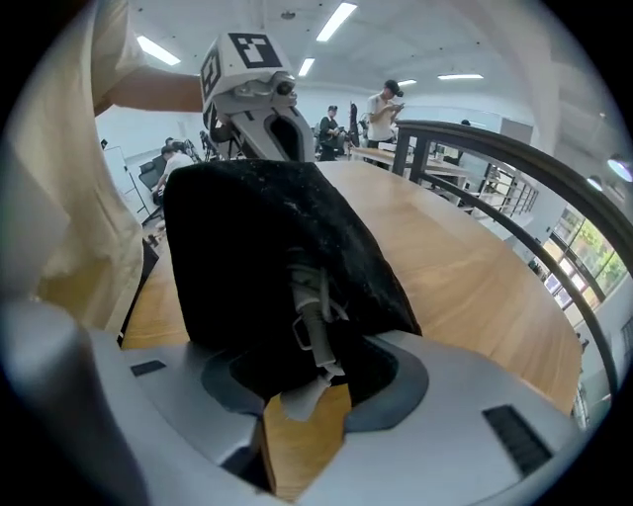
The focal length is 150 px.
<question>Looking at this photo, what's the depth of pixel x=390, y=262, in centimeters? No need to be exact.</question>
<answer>about 21 cm</answer>
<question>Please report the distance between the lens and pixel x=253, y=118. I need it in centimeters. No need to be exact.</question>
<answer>about 12 cm</answer>
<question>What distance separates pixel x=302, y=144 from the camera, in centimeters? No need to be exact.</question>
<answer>about 15 cm</answer>
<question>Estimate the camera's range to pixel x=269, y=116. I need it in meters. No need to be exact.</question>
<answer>about 0.13 m</answer>
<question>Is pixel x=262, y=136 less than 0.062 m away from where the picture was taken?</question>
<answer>no</answer>
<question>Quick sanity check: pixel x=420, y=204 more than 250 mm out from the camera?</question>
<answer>yes</answer>
